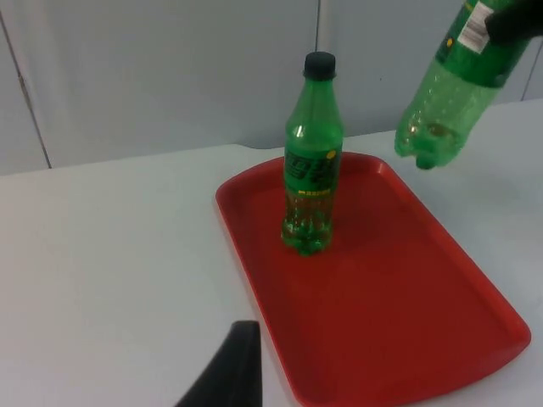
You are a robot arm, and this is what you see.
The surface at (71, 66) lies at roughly twenty-six inches from the camera.
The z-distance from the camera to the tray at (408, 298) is twenty-three inches.
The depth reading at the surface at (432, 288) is twenty-three inches.
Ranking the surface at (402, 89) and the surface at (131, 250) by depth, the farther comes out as the surface at (402, 89).
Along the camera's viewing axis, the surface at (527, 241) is twenty-six inches out.
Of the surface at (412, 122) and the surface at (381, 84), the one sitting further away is the surface at (381, 84).
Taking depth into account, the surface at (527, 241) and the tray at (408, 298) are eight inches apart.
